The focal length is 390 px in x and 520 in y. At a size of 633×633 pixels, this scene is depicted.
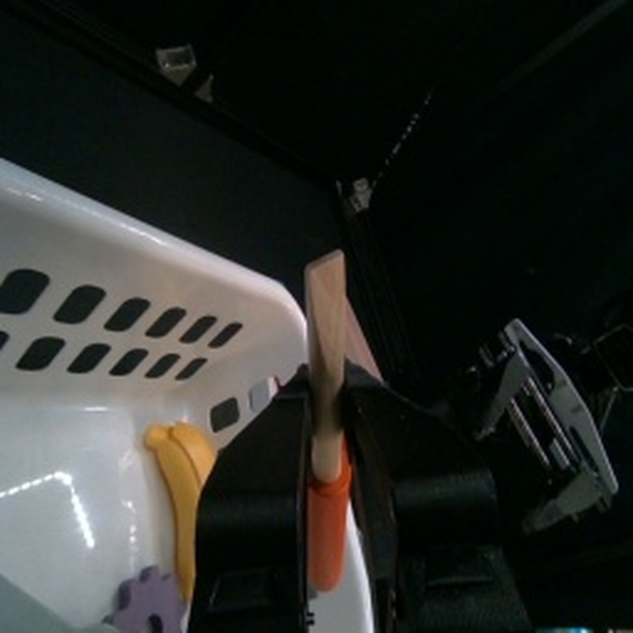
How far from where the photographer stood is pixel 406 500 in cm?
7.2

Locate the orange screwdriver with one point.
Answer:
(322, 485)

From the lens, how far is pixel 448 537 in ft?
0.234

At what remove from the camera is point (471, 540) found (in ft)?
0.234

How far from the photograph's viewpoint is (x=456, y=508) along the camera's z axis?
0.071m

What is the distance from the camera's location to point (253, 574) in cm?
6.9

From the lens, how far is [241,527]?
0.229 feet

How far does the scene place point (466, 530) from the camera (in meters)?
0.071

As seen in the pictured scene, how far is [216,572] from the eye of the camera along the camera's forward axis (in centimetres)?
6.9
